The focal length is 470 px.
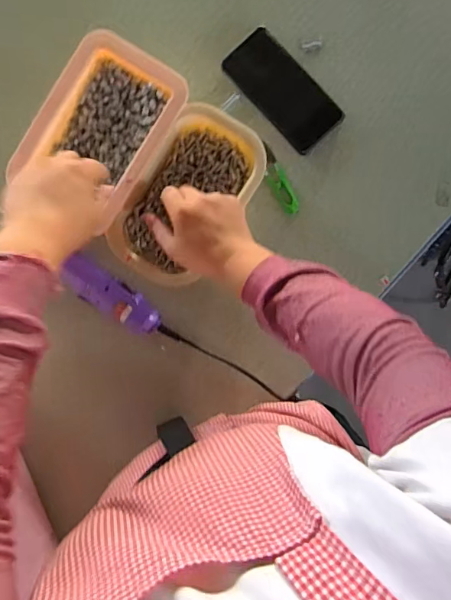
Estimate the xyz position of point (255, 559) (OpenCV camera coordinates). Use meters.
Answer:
(0.016, 0.140, 0.255)

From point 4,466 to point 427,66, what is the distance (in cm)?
67.0

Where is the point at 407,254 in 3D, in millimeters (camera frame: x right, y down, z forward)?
(242, -60, 629)

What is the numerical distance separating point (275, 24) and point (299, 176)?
211 millimetres

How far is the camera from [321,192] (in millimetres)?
633

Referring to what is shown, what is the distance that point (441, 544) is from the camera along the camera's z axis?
21.4 cm

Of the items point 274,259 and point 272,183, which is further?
point 272,183

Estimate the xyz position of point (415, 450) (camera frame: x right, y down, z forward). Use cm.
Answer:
(11.6, 9.1, 28.8)

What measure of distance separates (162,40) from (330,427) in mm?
577

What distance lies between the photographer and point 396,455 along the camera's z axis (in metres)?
0.296

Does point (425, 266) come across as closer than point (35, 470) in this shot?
No

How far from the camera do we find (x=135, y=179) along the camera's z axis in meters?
0.542

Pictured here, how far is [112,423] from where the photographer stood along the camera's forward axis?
25.71 inches

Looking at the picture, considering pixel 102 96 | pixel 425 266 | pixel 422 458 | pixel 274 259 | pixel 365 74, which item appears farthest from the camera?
pixel 425 266

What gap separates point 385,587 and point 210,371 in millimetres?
425

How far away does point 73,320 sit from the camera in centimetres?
64.4

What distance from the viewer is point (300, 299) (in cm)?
44.8

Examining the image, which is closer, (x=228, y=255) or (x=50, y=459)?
(x=228, y=255)

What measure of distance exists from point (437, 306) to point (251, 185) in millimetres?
1068

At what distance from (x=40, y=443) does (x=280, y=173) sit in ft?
1.598

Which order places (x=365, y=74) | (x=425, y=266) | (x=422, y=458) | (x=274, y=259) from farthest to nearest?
(x=425, y=266), (x=365, y=74), (x=274, y=259), (x=422, y=458)

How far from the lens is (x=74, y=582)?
0.283m

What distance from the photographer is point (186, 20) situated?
0.680m
